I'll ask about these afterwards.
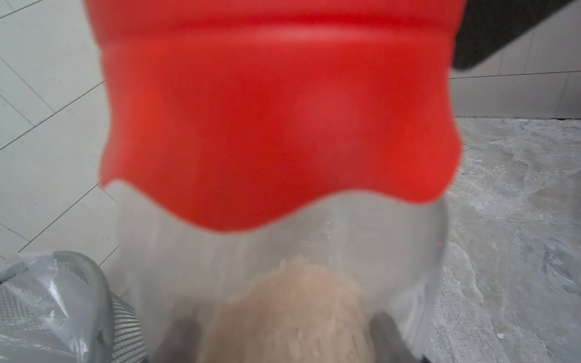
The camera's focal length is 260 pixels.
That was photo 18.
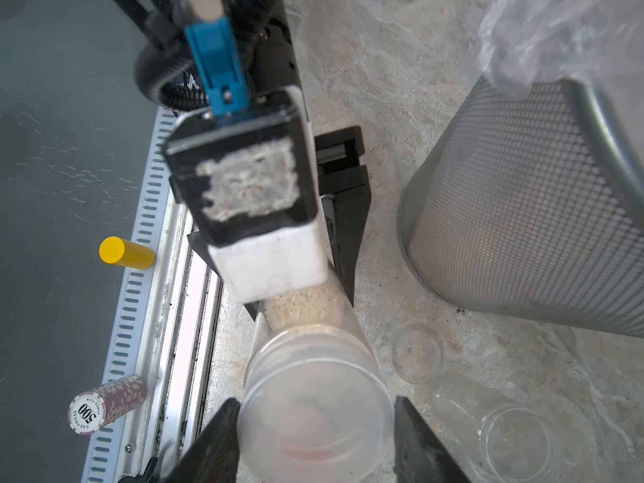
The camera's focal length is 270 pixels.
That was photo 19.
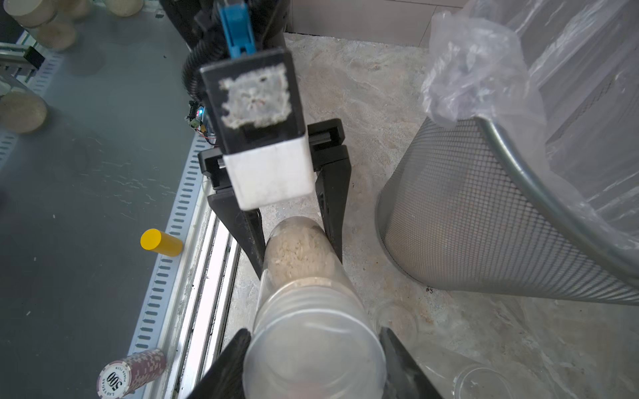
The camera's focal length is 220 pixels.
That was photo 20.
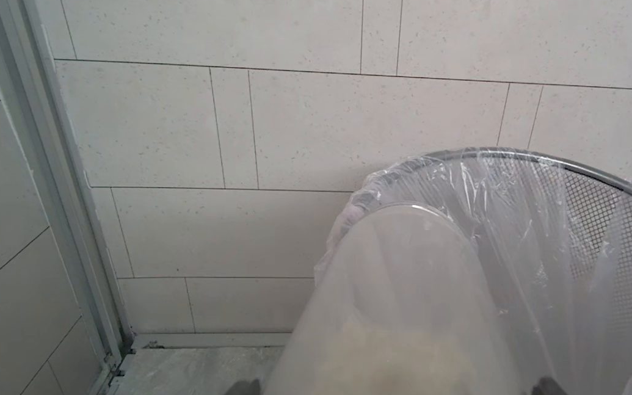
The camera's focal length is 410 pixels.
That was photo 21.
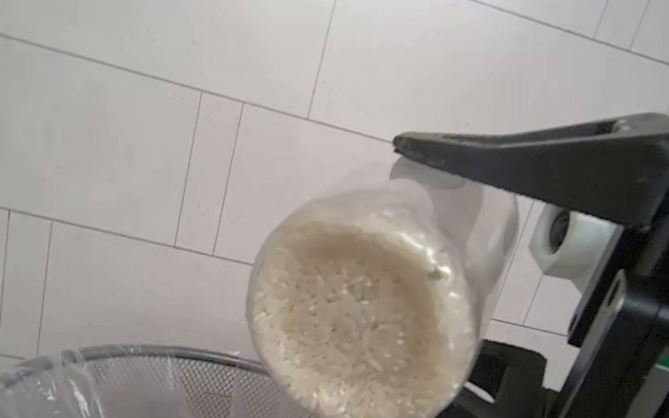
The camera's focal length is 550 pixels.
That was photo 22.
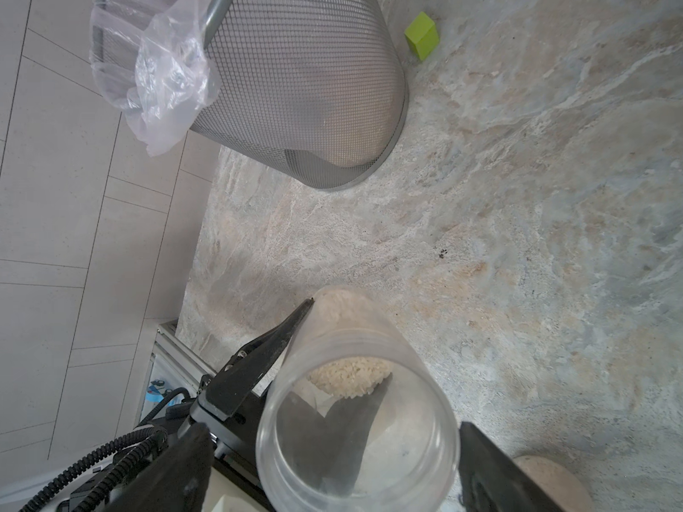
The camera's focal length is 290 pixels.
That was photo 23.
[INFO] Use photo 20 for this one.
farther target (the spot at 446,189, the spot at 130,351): The spot at 130,351
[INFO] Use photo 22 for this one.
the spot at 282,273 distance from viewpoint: 6 inches
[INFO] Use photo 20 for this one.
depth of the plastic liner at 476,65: 5 inches
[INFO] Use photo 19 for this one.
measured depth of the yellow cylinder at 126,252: 12 inches
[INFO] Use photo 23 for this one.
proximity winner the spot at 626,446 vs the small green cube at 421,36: The spot at 626,446
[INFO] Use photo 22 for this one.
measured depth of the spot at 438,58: 21 inches
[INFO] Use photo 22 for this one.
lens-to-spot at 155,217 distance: 20 inches
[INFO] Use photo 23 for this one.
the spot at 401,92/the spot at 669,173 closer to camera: The spot at 669,173
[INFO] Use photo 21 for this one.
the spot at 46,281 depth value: 20 inches
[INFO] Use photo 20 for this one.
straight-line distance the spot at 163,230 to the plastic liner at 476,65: 18 inches
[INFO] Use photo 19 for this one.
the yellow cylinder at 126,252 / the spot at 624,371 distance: 26 inches
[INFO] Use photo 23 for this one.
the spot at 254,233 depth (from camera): 22 inches
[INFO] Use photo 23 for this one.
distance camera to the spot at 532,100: 14 inches
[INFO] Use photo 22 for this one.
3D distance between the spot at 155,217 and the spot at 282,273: 15 inches
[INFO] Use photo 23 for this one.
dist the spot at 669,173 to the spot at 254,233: 22 inches
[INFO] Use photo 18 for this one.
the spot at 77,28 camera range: 17 inches
